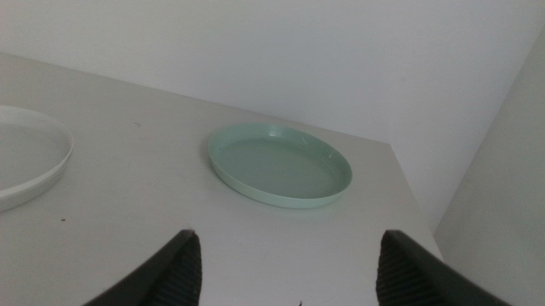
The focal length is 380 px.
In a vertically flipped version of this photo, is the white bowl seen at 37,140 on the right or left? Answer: Left.
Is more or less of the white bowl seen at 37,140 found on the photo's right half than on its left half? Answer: Less.
